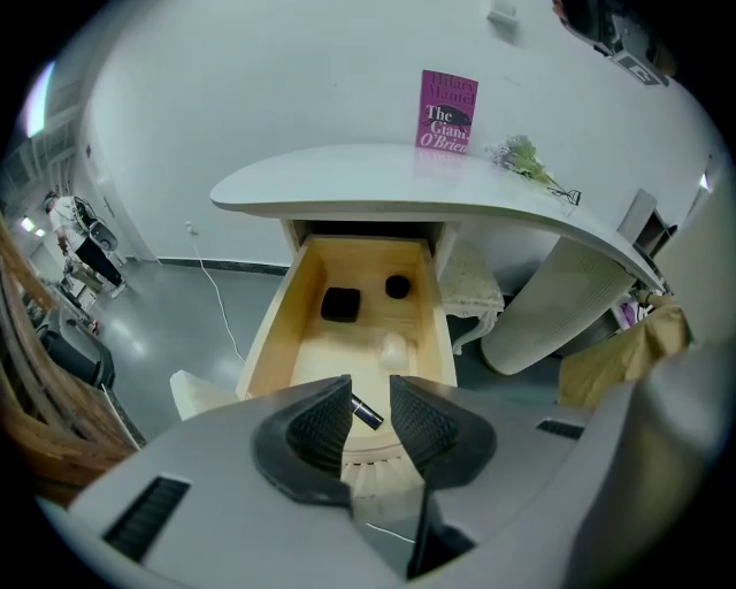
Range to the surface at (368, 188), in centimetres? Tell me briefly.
I'd estimate 11.8 cm.
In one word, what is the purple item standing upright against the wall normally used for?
Reading
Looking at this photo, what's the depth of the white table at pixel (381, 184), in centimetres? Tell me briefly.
I'd say 12.6 cm.
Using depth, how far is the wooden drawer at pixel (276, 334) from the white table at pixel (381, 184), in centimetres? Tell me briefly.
Straight line: 20.3 cm.
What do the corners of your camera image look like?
Black, from the fisheye lens
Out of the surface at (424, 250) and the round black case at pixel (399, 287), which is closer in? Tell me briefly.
That would be the surface at (424, 250).
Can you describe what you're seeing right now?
My gripper is over an open wooden drawer holding a few small items, below a curved white tabletop with a book and flowers on it.
